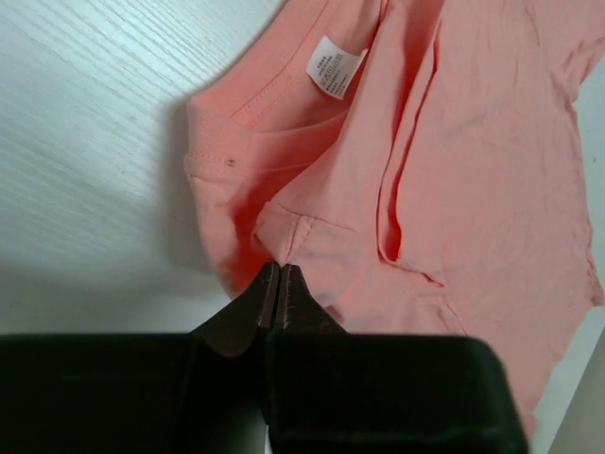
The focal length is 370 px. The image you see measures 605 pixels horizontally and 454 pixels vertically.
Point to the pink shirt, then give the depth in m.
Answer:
[492,171], 0.325 m

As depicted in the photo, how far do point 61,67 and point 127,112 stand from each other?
2.6 cm

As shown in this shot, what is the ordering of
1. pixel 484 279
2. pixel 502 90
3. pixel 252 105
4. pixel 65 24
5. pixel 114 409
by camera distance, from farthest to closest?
1. pixel 484 279
2. pixel 502 90
3. pixel 252 105
4. pixel 65 24
5. pixel 114 409

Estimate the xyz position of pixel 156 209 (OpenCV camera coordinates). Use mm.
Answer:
(-64, -10, 169)

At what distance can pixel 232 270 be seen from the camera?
18.2cm

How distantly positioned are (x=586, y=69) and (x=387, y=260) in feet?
1.08

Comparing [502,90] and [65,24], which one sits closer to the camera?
[65,24]

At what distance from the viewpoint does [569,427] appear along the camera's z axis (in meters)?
0.68

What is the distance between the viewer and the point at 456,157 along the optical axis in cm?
28.9

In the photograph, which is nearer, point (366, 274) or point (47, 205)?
point (47, 205)

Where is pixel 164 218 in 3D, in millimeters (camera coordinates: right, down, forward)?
(-61, -5, 173)

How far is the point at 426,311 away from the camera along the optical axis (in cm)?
31.1

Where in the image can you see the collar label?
(334, 65)

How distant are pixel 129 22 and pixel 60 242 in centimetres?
9.3

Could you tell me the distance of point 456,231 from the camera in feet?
1.03

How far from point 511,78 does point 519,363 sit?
35.8cm

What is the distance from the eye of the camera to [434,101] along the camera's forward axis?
0.826ft

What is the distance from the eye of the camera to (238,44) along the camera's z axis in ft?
0.56

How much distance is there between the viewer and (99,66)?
0.14m
